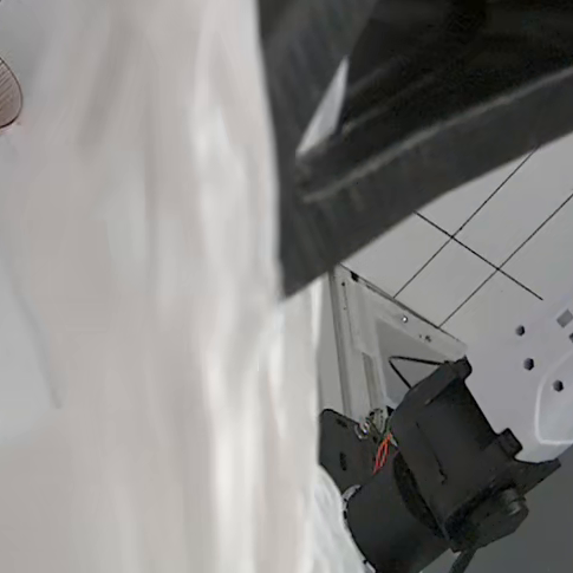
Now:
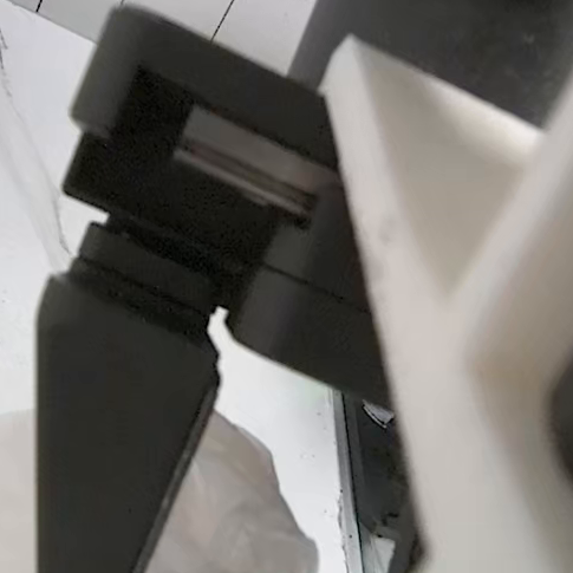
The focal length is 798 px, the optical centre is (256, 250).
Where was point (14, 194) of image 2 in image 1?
[22, 324]
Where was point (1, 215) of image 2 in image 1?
[8, 346]
